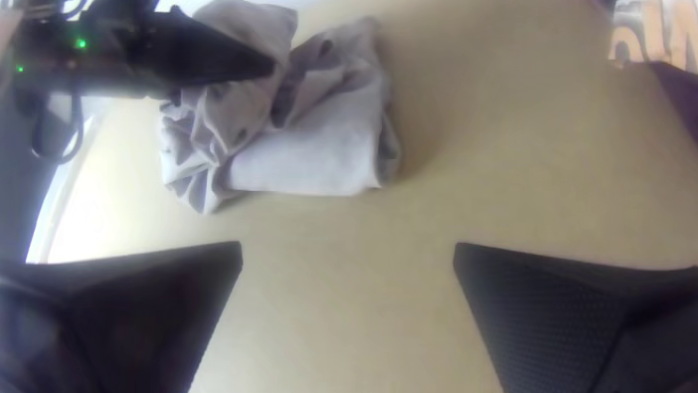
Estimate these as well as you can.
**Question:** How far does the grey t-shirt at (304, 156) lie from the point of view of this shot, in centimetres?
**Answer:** Depth: 27.4 cm.

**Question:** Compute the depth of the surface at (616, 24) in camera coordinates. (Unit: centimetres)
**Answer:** It's 16.7 cm away.

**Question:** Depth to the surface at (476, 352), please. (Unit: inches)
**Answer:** The depth is 7.4 in.

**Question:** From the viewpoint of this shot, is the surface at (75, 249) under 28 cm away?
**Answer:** no

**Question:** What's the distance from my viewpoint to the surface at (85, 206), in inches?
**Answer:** Estimated at 21.5 in.

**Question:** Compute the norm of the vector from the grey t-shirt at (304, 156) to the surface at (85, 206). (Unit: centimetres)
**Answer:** About 57.7 cm.

